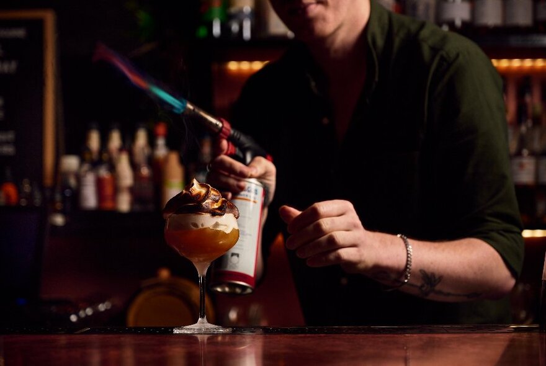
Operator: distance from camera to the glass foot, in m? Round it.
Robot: Approximately 1.3 m
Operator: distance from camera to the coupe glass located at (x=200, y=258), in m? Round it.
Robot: Approximately 1.4 m
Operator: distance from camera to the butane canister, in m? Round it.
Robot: Approximately 1.4 m
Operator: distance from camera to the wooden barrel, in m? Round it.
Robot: Approximately 2.6 m
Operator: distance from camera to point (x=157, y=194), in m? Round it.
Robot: Approximately 2.8 m
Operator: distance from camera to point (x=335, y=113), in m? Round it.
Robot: Approximately 1.9 m
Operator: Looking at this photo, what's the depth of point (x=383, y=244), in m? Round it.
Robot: Approximately 1.5 m
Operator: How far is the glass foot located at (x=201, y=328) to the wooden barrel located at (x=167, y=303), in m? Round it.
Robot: Approximately 1.2 m
